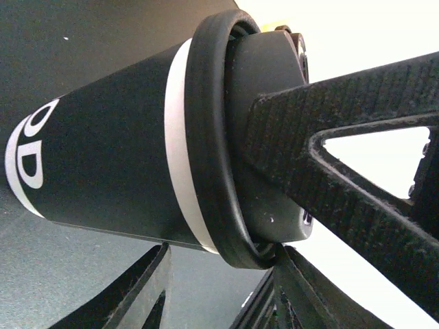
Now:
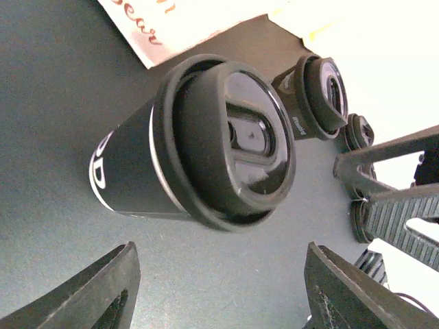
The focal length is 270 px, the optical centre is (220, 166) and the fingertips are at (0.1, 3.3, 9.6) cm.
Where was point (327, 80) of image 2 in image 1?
[300, 57]
